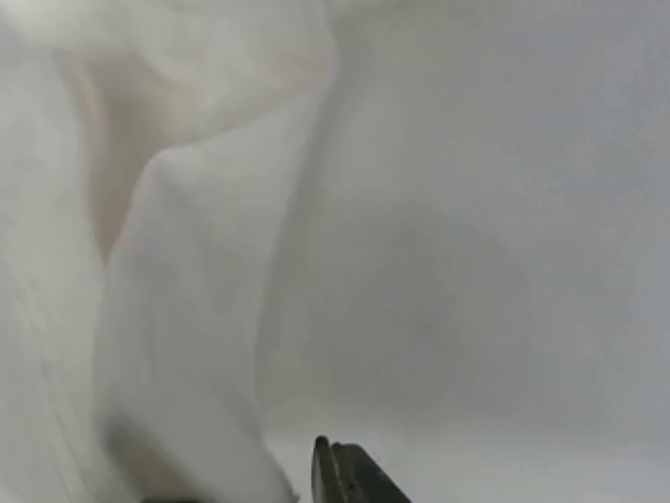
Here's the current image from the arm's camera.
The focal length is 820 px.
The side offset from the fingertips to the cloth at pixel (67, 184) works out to 4.0 centimetres left.
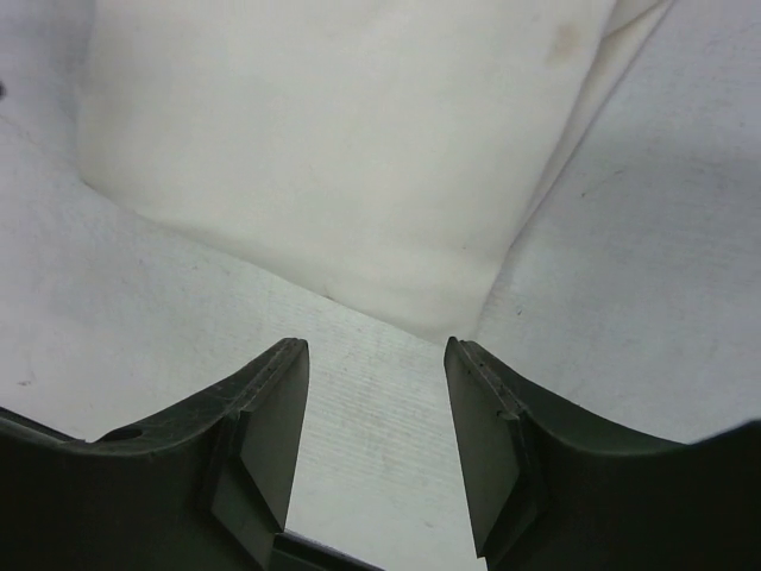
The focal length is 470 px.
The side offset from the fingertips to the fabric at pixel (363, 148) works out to 0.5 centimetres left.
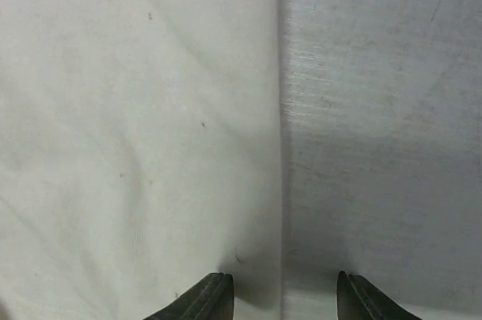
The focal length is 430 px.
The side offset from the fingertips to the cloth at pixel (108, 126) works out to 5.2 centimetres left.
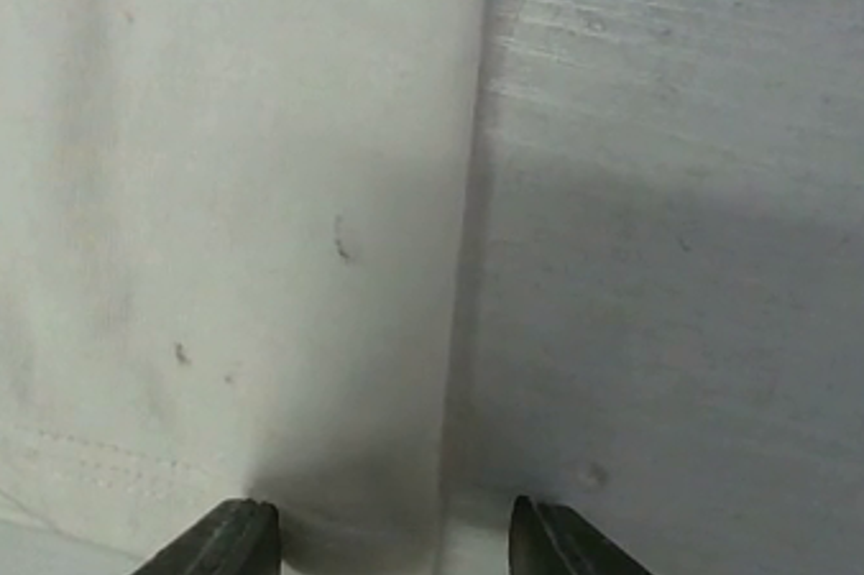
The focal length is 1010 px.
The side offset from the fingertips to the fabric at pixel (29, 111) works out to 4.7 centimetres left.
